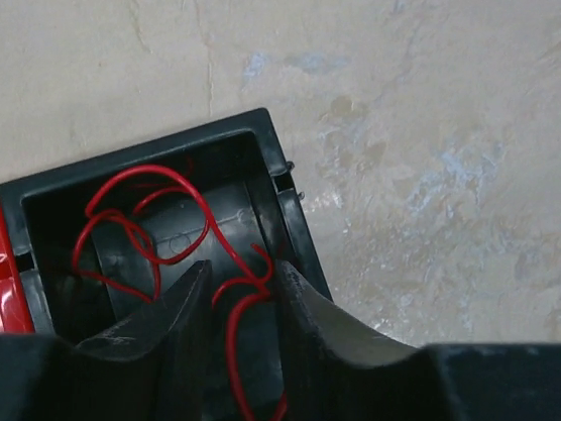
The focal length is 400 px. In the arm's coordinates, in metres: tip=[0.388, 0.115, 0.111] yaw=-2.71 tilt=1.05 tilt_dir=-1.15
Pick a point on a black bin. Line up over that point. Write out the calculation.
Black bin: at (232, 160)
Going straight down, the gripper lands at: (242, 278)
Offset right in the picture ≈ -0.005 m
Offset up in the picture ≈ 0.059 m
Picture right, in the arm's axes = (cos(yaw), sin(yaw)) = (cos(-2.71), sin(-2.71)) = (-0.908, -0.418)
Picture up, in the arm's axes = (-sin(yaw), cos(yaw)) = (0.418, -0.908)
Move = offset right × picture right + offset up × picture up = -0.005 × (-0.908, -0.418) + 0.059 × (0.418, -0.908) = (0.029, -0.051) m
Goal = tip + move = (0.388, 0.115) + (0.029, -0.051) = (0.417, 0.064) m
Length of the move = √(0.029² + (-0.051)²) = 0.059 m
Lined up before the move (within 0.02 m)? 0.059 ≥ 0.02, so no
